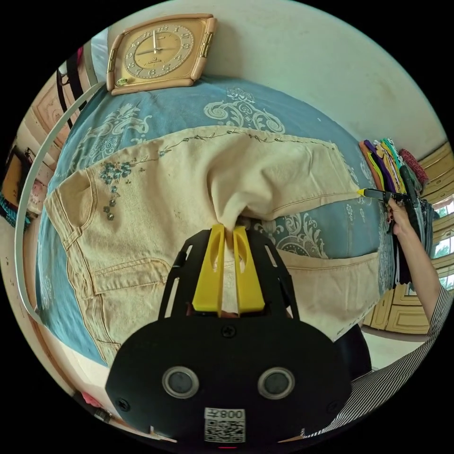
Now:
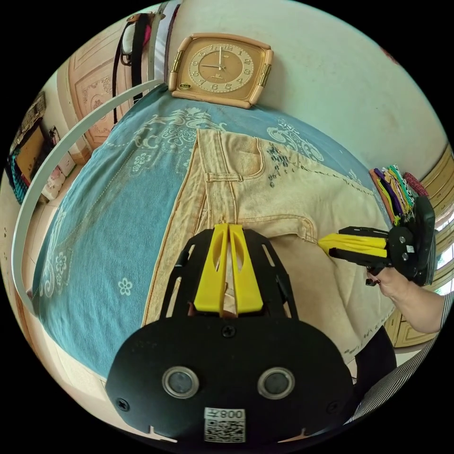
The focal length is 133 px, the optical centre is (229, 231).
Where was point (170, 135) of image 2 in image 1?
[94, 151]
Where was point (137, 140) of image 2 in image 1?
[72, 166]
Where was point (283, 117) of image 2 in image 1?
[238, 86]
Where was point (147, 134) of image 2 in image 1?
[80, 156]
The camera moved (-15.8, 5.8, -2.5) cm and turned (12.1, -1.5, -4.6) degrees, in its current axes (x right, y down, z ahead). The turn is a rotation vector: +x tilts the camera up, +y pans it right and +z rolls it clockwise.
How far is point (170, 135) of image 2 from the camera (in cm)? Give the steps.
In image 1: (94, 151)
Lens distortion: too large to triangulate
Depth ≈ 24.8 cm
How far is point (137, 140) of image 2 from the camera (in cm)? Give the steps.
In image 1: (72, 166)
Lens distortion: too large to triangulate
Depth ≈ 22.1 cm
